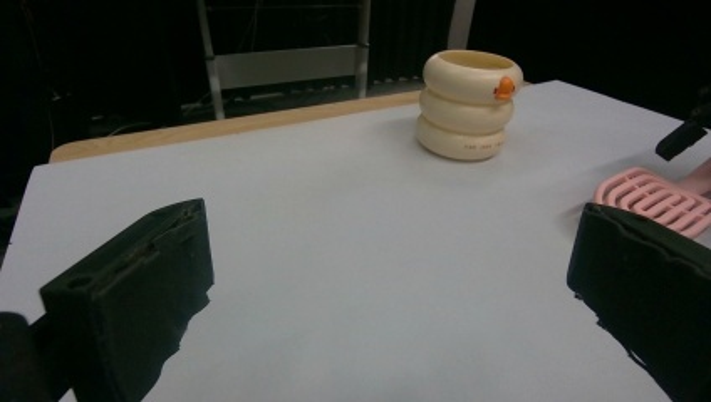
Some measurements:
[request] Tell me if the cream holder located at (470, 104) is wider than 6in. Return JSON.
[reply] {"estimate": false}
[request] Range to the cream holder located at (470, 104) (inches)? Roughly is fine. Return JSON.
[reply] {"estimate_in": 14}
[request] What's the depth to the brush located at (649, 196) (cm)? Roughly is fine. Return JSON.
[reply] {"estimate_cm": 30}
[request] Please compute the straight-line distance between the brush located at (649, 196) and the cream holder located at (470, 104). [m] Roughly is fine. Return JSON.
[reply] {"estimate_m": 0.17}
